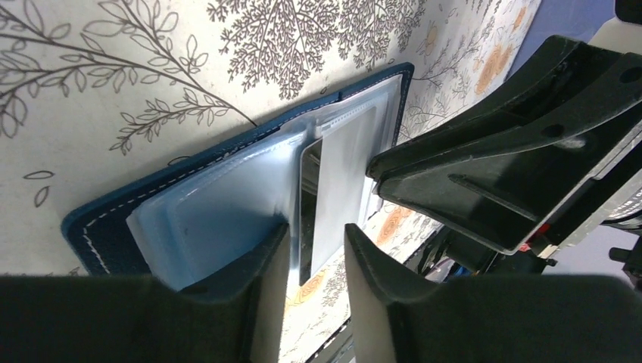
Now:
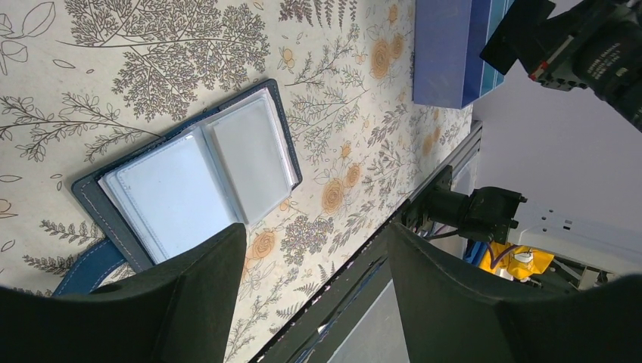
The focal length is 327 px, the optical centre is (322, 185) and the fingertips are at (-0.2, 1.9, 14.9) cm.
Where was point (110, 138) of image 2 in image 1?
[172, 110]
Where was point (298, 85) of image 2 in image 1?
[422, 82]
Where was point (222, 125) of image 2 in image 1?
[332, 130]
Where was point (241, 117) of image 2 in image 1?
[355, 120]
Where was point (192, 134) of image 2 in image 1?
[294, 141]
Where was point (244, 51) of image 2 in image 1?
[399, 11]
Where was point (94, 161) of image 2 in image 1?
[129, 152]
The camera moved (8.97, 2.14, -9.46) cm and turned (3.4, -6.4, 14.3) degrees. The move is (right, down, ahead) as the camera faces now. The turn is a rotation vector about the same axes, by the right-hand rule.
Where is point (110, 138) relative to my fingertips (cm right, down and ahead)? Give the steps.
In image 1: (172, 110)
Lens distortion: small
Corrected for the turn = (172, 110) rotated by (-3.4, 6.4, -14.3) degrees = (204, 166)
Shift in x = 204 - 110 = 94 px
Pixels from centre = 204 - 322 = -118 px
Depth = (focal length * move right - pixels from centre * move ahead) / shift = (327 * 8.97 - (-118) * (-9.46)) / 94 = (2933.19 - 1116.28) / 94 = 1816.91 / 94 = 19.3 cm
Right of the camera ≈ -12.7 cm
Down from the camera ≈ -2.8 cm
From the fingertips = (right, down, depth) - fingertips = (-12.7, -2.8, 19.3) - (-0.2, 1.9, 14.9) = (-12.5, -4.7, 4.4) cm
Would the fingertips close on that exact spot? no
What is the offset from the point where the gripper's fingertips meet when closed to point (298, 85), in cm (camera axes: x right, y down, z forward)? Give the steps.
In image 1: (422, 82)
Lens distortion: small
Corrected for the turn = (422, 82) rotated by (-3.4, 6.4, -14.3) degrees = (434, 73)
Shift in x = 434 - 298 = 136 px
Pixels from centre = 434 - 322 = 112 px
Depth = (focal length * move right - pixels from centre * move ahead) / shift = (327 * 8.97 - 112 * (-9.46)) / 136 = (2933.19 - (-1059.52)) / 136 = 3992.71 / 136 = 29.4 cm
Right of the camera = (x - centre x) * depth / focal length = (298 - 322) * 29.4 / 327 = -2.2 cm
Down from the camera = (y - centre y) * depth / focal length = (85 - 185) * 29.4 / 327 = -9.0 cm
From the fingertips = (right, down, depth) - fingertips = (-2.2, -9.0, 29.4) - (-0.2, 1.9, 14.9) = (-2.0, -10.9, 14.5) cm
Would the fingertips close on that exact spot? no
